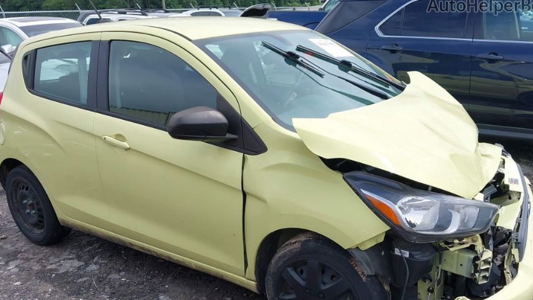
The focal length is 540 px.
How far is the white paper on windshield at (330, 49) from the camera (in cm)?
380.7
